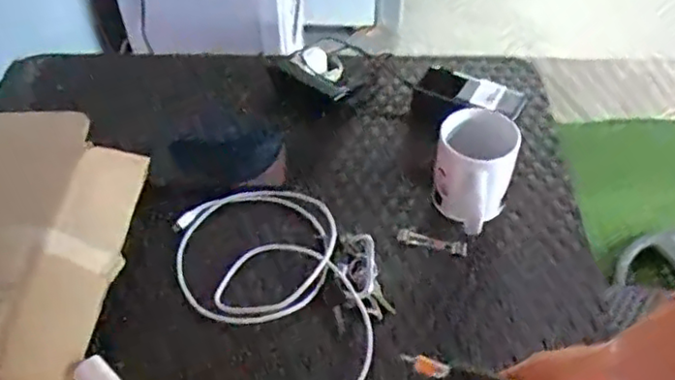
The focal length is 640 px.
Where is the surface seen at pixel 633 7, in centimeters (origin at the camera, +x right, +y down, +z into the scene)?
(86.5, -53.2, 189.1)

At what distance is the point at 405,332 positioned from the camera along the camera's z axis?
25.03 inches

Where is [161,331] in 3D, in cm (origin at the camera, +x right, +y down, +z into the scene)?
(-17.0, 13.6, 61.7)

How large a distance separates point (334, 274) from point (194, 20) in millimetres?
892

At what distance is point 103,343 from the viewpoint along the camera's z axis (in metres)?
0.595

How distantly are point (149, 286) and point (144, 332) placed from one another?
0.165ft

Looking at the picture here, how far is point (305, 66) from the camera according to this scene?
829mm

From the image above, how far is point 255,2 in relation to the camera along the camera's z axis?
148.5cm

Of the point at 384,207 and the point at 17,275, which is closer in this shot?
the point at 17,275

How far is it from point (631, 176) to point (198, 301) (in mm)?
1406

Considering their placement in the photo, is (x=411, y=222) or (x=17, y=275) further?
(x=411, y=222)

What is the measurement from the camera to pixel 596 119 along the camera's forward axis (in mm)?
1688

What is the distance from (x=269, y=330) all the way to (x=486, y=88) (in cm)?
38.2

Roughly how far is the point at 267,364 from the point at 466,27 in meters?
1.427

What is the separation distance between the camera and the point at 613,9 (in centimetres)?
190.1

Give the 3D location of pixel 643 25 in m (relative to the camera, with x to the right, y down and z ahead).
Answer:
(0.885, -0.474, 1.872)

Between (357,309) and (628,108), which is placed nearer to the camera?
(357,309)

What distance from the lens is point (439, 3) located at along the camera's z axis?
1.805m

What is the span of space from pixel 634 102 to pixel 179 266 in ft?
4.673

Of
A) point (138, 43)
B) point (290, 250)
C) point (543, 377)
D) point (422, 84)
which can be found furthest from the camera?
point (138, 43)

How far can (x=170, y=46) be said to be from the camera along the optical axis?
135.9 centimetres

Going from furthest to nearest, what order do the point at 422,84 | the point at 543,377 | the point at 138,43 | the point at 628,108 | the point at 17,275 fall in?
the point at 628,108 → the point at 138,43 → the point at 422,84 → the point at 17,275 → the point at 543,377

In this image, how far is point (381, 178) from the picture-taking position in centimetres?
75.2
